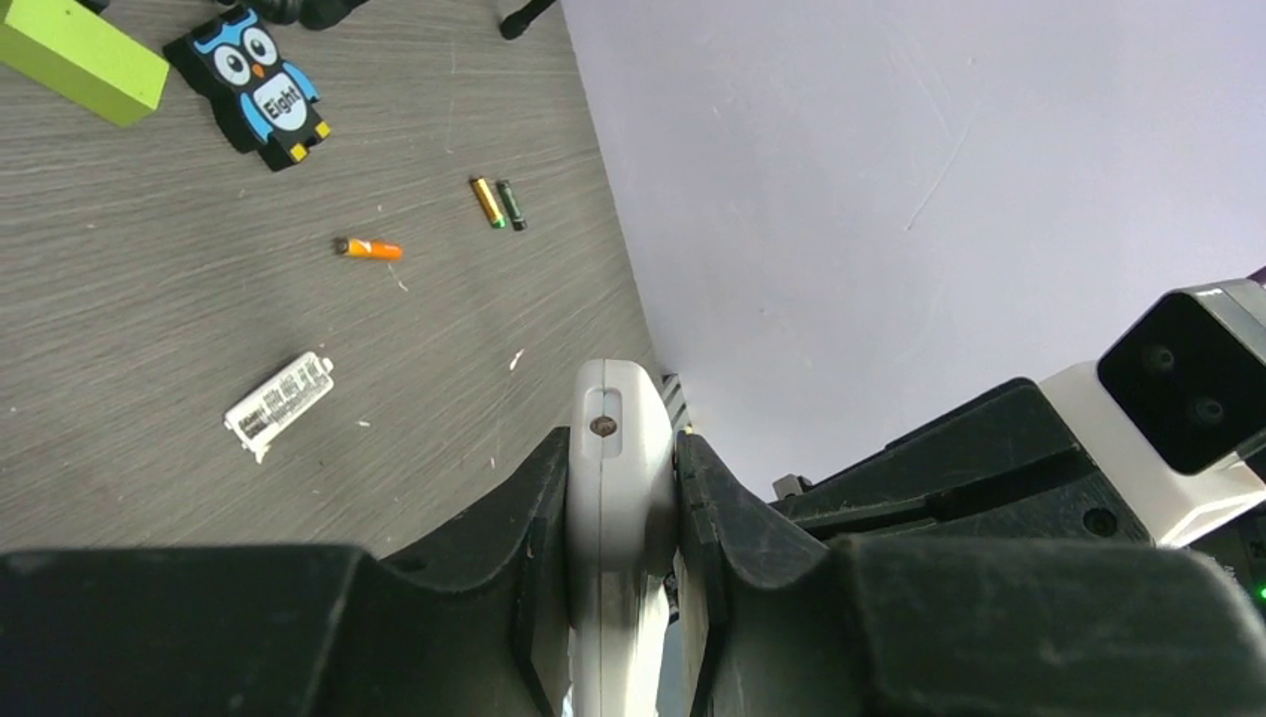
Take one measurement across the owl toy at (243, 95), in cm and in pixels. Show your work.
Physical size ≈ 4.8 cm
Edge pixels: (215, 117), (288, 62)
Apparent size = √((288 − 215)² + (117 − 62)²) = 91 px
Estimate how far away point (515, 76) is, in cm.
58.0
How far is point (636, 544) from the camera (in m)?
0.11
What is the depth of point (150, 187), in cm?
28.2
